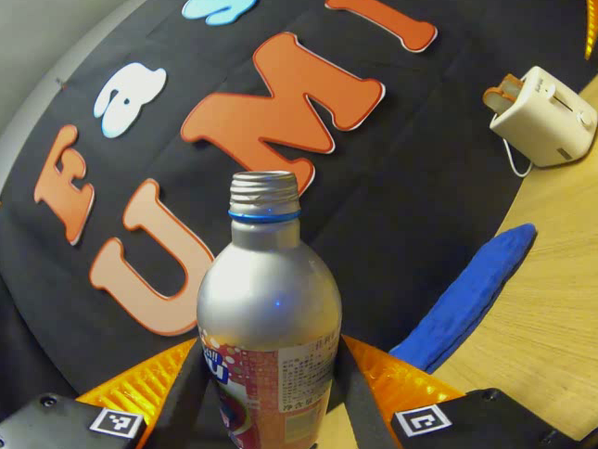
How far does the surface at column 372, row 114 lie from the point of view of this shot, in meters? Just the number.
0.541
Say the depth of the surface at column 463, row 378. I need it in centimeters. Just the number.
27.6
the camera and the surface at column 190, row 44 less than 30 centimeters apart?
no
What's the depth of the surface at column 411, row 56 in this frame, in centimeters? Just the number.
51.8
